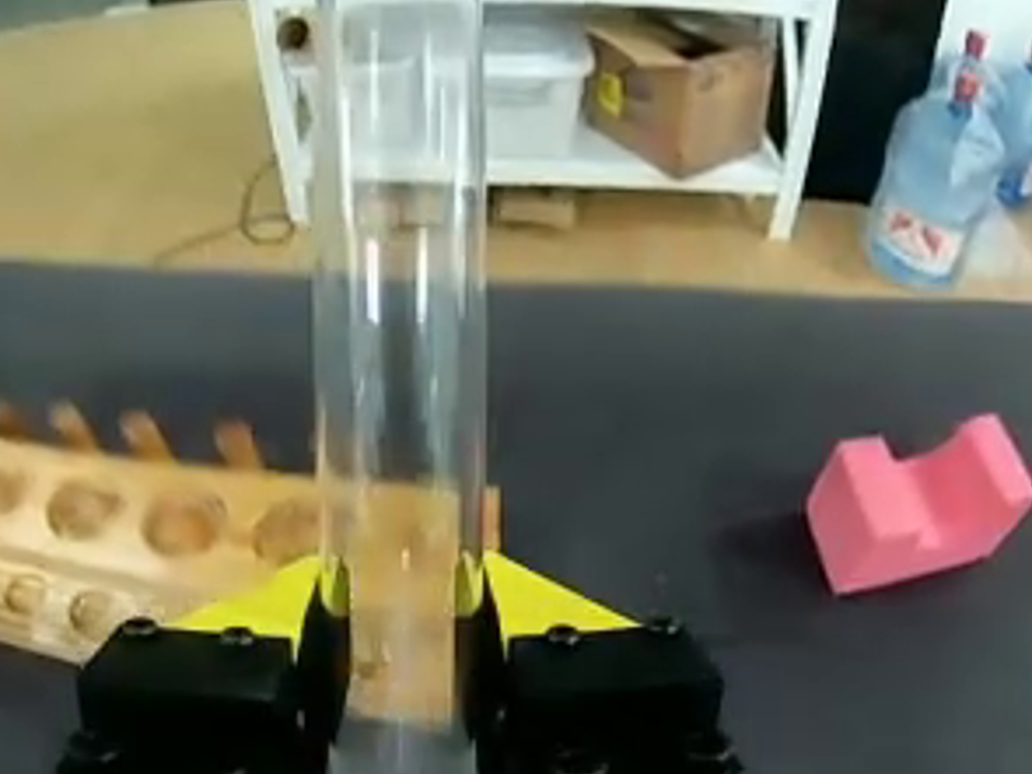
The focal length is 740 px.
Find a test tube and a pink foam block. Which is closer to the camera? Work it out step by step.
Test tube: pixel (397, 204), depth ≈ 9.1 cm
Pink foam block: pixel (897, 520), depth ≈ 20.0 cm
Compare the depths: 9.1 < 20.0
Closer: test tube
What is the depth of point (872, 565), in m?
0.207
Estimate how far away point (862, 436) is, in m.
0.273
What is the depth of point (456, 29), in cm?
9.2
